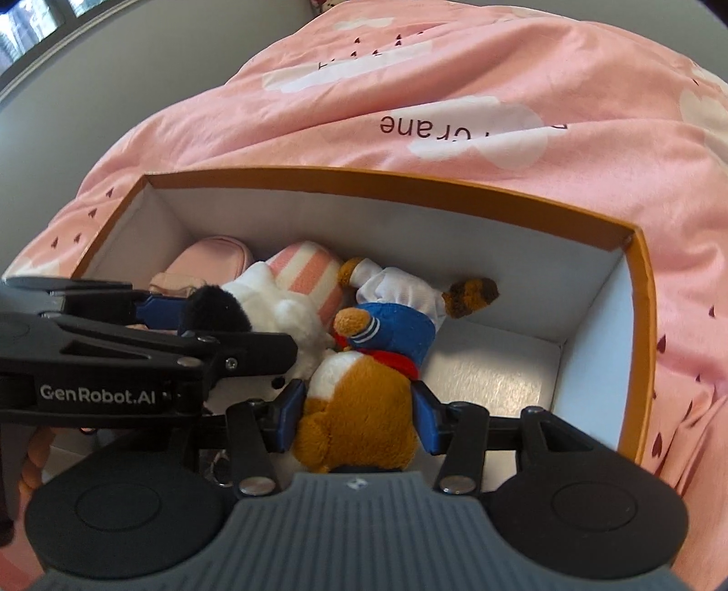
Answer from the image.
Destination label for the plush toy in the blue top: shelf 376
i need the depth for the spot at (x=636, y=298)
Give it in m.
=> It's about 0.091 m away.
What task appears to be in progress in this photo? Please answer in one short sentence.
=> A gripper appears to be picking up or placing a plush toy in a box.
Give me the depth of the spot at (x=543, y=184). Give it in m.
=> Approximately 0.217 m.
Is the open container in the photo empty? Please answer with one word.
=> No
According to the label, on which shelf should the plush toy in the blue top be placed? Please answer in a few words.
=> Shelf 376
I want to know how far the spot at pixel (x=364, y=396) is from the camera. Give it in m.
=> Somewhere near 0.120 m.
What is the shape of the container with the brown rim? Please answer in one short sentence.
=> The container is rectangular.
